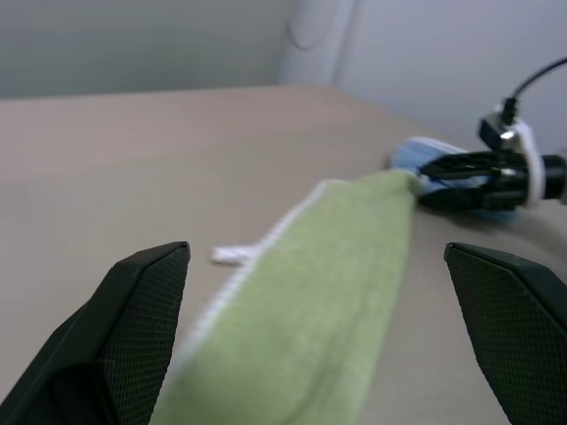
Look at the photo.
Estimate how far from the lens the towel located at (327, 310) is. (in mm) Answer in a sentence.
Looking through the camera, the towel located at (327, 310) is about 259 mm away.
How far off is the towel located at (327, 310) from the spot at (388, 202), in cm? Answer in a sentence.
The distance of the spot at (388, 202) from the towel located at (327, 310) is about 18.4 cm.
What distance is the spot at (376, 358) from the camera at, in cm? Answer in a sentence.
The distance between the lens and the spot at (376, 358) is 24.7 cm.
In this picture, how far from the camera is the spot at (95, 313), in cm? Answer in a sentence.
In camera coordinates, the spot at (95, 313) has a depth of 6.4 cm.
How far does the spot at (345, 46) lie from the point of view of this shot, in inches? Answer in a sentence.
From where the picture was taken, the spot at (345, 46) is about 38.1 in away.
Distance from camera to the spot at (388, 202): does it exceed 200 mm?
Yes.
